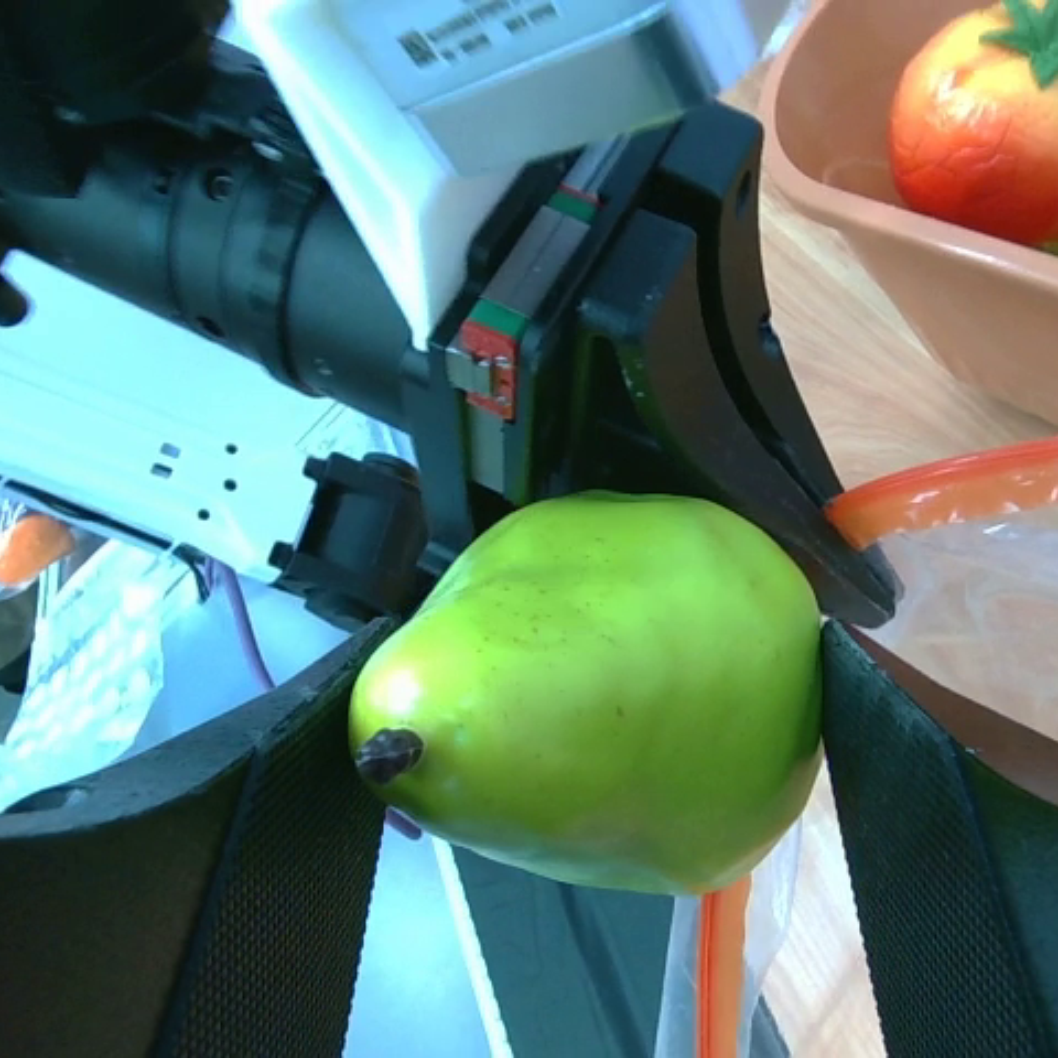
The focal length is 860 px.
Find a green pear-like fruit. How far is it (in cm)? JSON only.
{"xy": [594, 710], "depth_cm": 10.8}
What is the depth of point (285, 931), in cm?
9.1
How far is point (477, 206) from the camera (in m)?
0.112
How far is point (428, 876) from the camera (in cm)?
48.4
